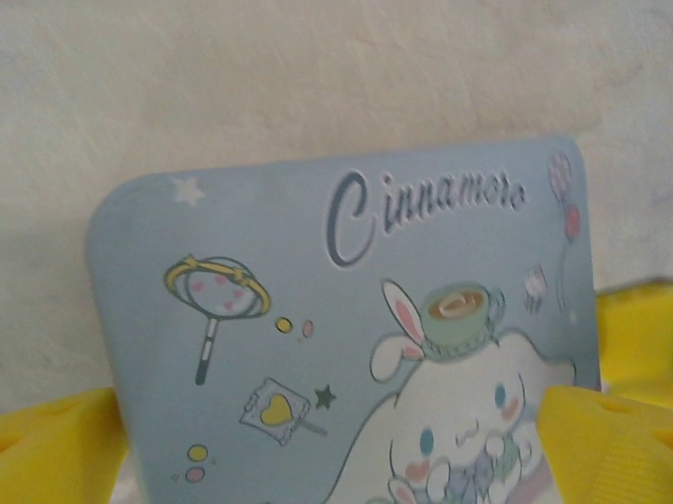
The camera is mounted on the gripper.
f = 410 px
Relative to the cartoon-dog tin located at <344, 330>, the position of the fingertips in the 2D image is lower.
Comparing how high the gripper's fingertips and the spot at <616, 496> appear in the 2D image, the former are higher.
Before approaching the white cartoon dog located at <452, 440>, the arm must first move 0.035 m to the right and 0.031 m down.
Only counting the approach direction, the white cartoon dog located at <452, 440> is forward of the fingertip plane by 0.017 m.
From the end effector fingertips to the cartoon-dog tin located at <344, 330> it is 0.018 m.
